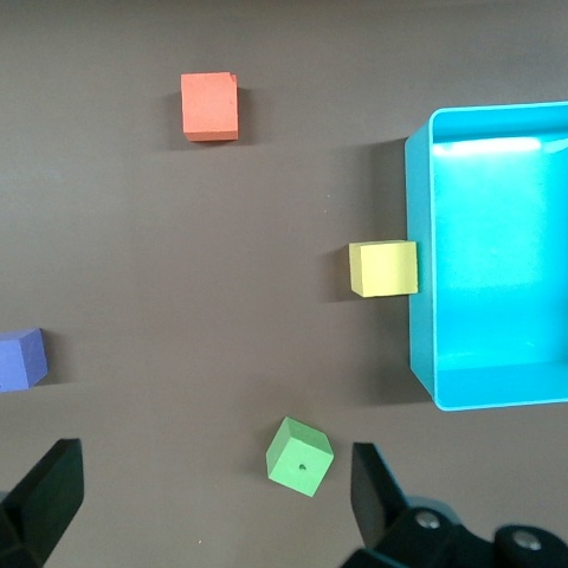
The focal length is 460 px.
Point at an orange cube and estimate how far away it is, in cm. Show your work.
Position in the image: (210, 94)
Edges: (182, 107), (237, 107)
Apparent span = 237 - 182 = 55 px
Actual span ~ 5.9 cm
Distance = focal length * actual span / apparent span = 460 * 5.9 / 55 = 49.3 cm
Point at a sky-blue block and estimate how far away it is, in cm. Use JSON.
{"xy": [7, 361], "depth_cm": 53.0}
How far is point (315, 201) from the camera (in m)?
0.569
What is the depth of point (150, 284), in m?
0.578
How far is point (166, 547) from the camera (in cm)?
62.7
